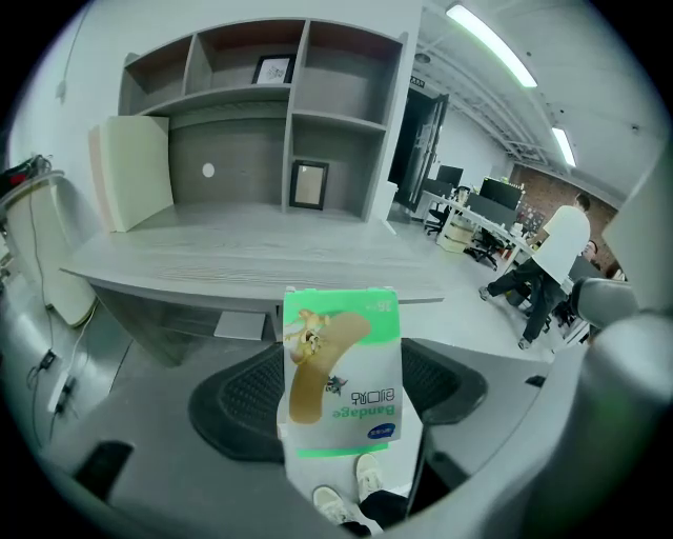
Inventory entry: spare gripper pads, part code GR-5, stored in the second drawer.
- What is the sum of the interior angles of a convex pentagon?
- The interior angles of a convex pentagon add up to 540 degrees.
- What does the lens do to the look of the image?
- It gives a fisheye view, with curved lines and dark corners.
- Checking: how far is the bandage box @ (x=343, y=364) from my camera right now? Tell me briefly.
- 8.0 cm.
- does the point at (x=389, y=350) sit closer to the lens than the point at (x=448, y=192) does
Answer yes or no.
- yes
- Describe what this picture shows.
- A wide-angle view of an office shows a green and white bandage packet held by dark gripper fingers in front of a grey desk with shelves, with people and workstations in the background on the right.
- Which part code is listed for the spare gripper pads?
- GR-5
